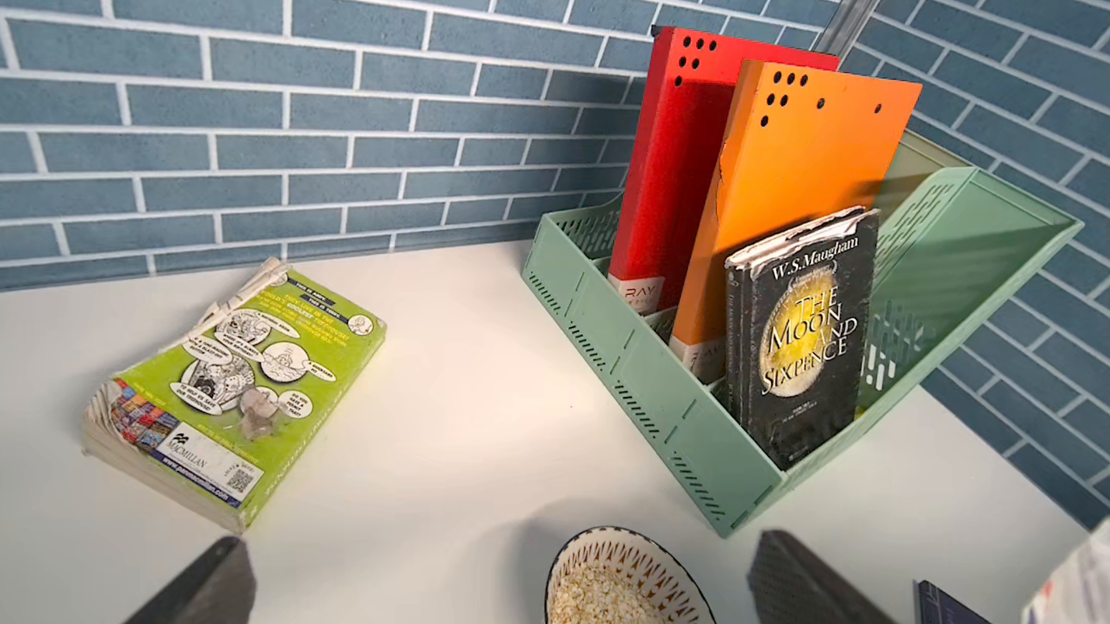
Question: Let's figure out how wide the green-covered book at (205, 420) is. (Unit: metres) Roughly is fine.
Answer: 0.12 metres

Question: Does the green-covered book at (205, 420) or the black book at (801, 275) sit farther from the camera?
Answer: the black book

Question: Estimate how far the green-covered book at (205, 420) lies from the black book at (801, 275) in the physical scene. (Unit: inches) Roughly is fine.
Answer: 18 inches

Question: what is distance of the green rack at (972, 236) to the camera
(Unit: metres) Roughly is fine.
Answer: 0.48 metres

